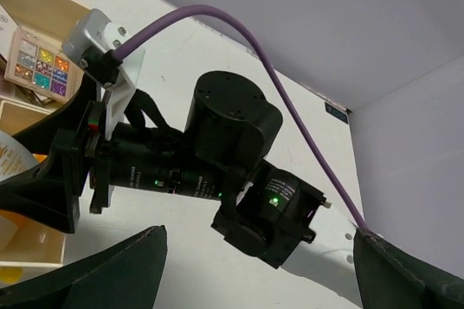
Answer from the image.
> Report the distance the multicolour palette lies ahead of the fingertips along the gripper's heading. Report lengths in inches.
11.8 inches
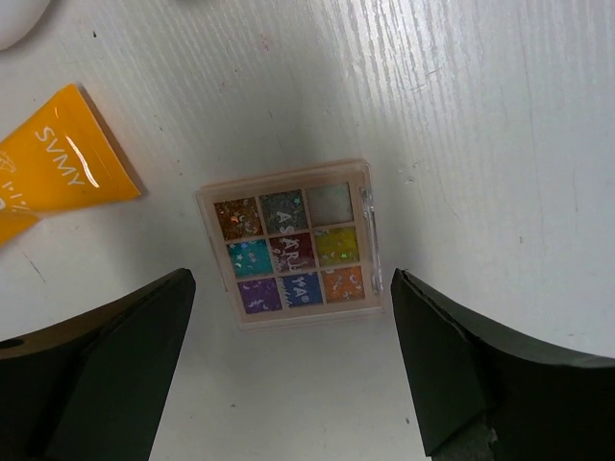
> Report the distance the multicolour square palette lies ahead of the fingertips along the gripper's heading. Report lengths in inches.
0.9 inches
